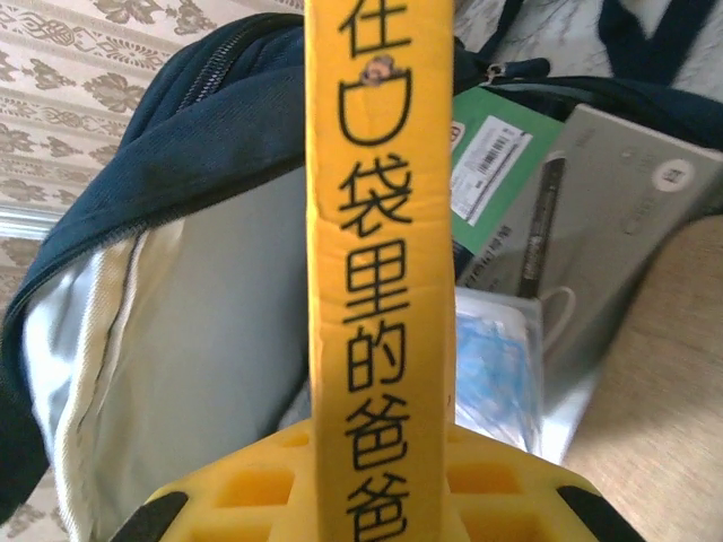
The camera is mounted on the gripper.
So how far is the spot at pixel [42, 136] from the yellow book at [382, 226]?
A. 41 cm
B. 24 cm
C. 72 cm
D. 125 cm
C
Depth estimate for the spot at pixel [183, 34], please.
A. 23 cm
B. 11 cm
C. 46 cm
C
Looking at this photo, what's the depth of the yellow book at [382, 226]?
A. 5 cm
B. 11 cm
A
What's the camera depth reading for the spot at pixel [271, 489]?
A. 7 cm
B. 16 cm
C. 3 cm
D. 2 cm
A
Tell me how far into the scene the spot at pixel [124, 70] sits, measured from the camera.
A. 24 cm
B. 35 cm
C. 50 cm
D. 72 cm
C
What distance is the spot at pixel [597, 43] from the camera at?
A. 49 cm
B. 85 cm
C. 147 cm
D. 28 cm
D
